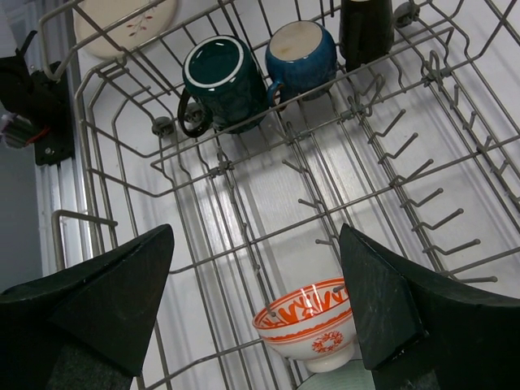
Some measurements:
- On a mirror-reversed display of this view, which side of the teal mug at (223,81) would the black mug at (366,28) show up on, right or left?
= left
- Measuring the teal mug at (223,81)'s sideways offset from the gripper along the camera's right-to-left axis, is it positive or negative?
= positive
